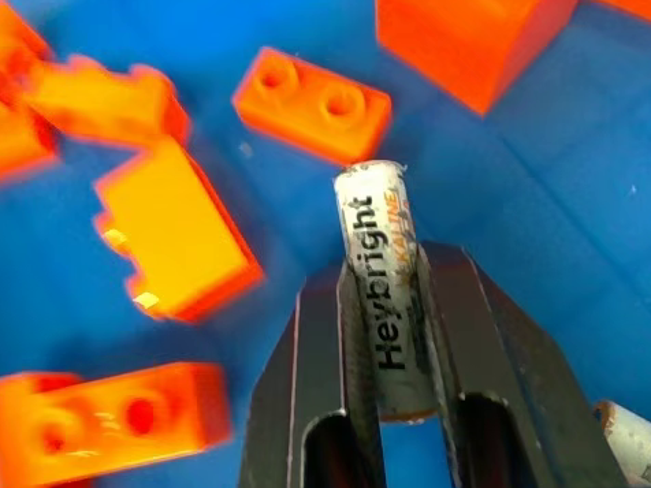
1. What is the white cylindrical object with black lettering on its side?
A battery
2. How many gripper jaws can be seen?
Two
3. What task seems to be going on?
The gripper seems to be picking up small items from a blue surface, perhaps to sort them.
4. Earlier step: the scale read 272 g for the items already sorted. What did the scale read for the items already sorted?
272 g
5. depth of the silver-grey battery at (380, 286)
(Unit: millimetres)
96 mm
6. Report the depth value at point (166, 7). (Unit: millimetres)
142 mm
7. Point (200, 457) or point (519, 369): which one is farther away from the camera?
Point (200, 457)
